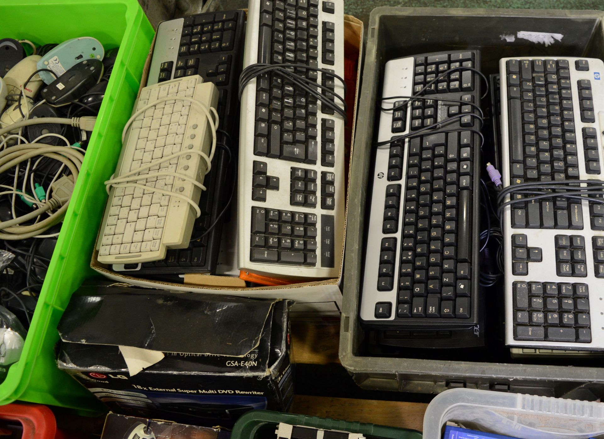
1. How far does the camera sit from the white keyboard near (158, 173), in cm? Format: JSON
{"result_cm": 118.6}
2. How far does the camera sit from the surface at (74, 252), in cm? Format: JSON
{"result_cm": 119.2}
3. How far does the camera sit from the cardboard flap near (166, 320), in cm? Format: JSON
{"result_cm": 109.3}
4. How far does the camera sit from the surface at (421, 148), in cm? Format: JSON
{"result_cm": 125.0}
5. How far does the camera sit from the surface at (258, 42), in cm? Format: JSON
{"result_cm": 125.4}
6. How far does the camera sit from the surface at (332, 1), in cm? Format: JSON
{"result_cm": 131.8}
